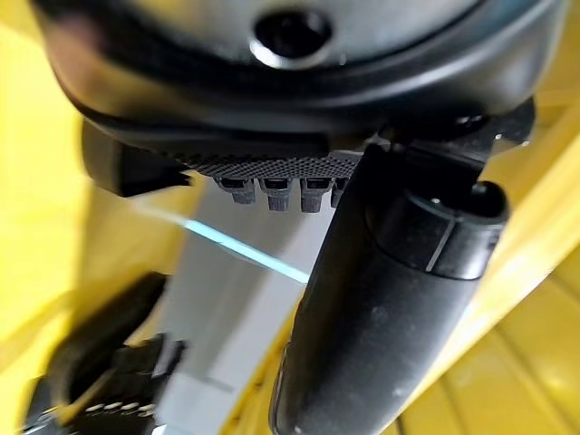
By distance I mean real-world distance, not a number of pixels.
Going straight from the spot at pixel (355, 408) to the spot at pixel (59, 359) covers 20.1 inches.
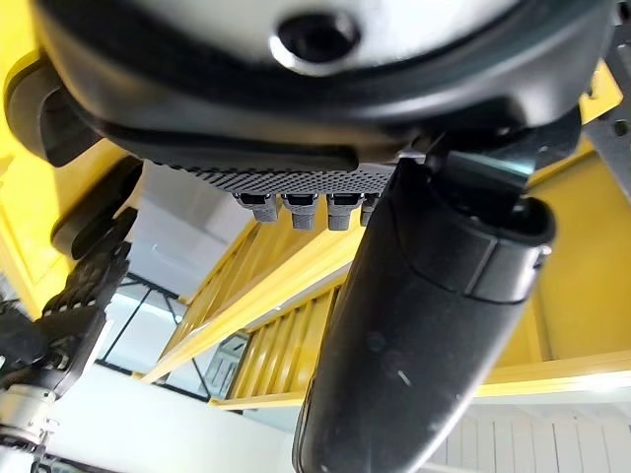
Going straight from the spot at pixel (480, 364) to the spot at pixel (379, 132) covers 2.1 inches.
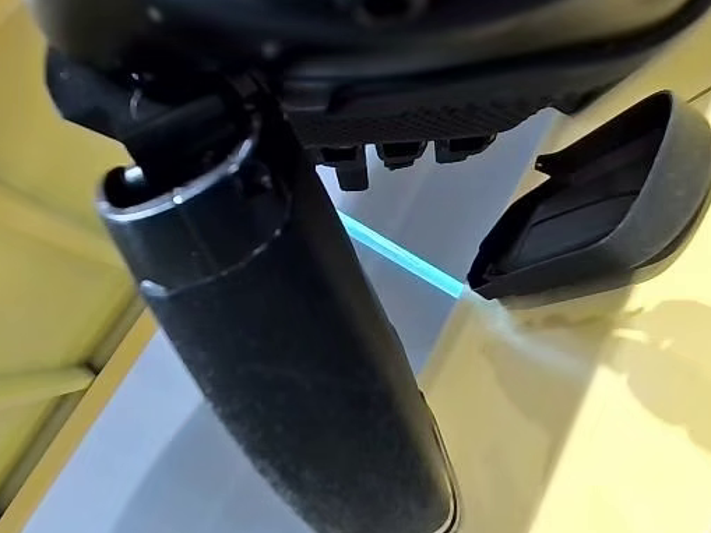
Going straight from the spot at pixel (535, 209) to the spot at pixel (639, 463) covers 12.0 inches.
